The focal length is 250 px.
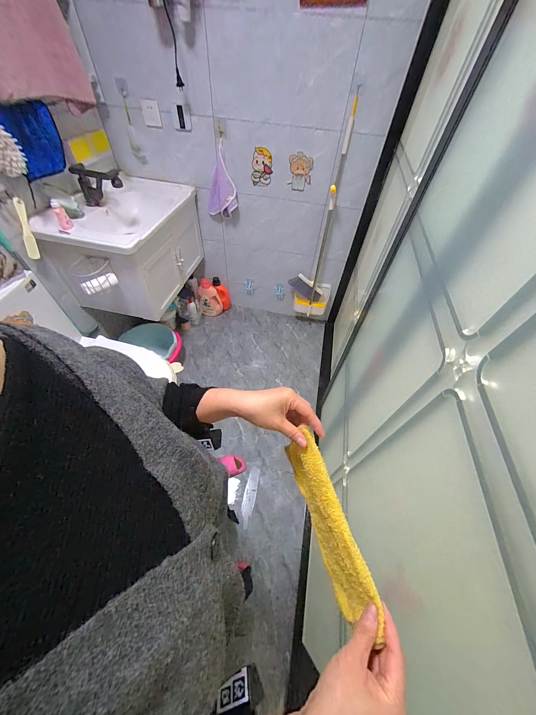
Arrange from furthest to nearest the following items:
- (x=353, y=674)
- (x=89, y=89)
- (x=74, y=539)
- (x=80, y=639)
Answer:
(x=89, y=89) → (x=353, y=674) → (x=74, y=539) → (x=80, y=639)

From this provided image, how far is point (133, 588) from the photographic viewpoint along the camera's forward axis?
7.18 inches

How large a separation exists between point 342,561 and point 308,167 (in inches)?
56.71

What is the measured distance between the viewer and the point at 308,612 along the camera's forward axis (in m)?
0.975

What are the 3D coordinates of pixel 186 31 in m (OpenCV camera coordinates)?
(-0.268, -1.072, 0.820)

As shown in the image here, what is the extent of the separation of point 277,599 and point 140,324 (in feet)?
5.177

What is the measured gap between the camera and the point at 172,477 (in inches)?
9.94

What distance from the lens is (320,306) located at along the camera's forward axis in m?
1.769

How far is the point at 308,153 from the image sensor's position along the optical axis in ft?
3.703

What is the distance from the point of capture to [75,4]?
0.822 m

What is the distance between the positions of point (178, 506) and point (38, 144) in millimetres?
1208

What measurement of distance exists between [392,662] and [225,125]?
1.617 m

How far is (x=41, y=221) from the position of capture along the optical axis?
96.5 cm

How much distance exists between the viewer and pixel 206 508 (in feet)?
0.930

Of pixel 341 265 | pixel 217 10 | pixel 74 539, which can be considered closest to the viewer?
pixel 74 539

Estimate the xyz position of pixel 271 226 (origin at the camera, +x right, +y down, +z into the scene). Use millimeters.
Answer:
(23, -795, 1509)

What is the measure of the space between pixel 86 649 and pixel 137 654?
1.34 inches

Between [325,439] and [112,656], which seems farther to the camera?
[325,439]

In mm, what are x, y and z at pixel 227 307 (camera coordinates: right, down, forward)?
(-338, -413, 2060)

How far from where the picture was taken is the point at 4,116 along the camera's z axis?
0.731m

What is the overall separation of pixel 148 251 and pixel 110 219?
1.382ft

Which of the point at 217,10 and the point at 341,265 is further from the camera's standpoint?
the point at 341,265
